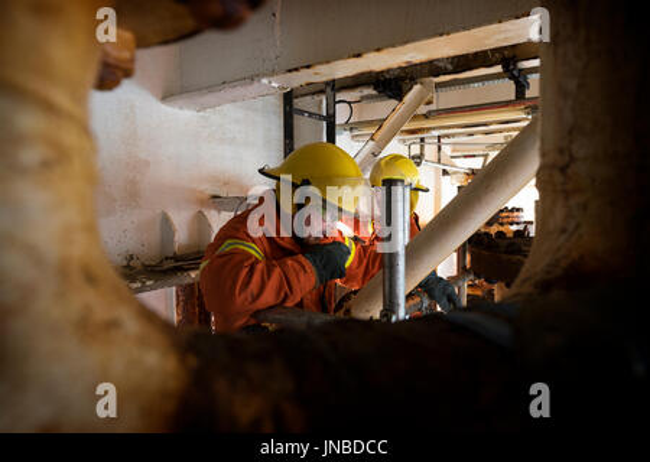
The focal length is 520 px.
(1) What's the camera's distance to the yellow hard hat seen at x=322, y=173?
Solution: ~1.61 meters
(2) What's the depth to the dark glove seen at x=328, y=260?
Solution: ~1.57 meters
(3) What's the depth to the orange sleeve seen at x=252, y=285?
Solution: ~1.45 meters
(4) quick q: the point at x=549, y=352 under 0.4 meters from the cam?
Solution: Nope
